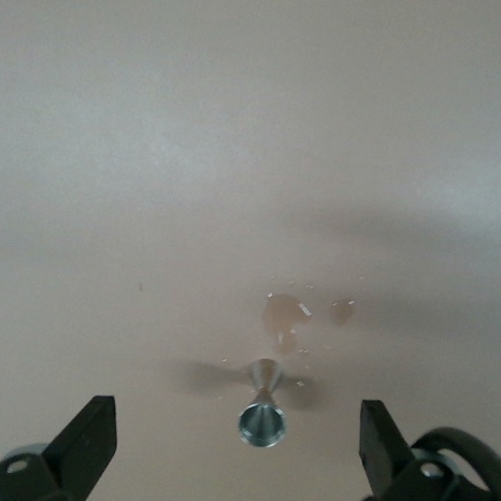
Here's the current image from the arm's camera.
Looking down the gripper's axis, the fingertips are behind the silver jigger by twenty-five centimetres.
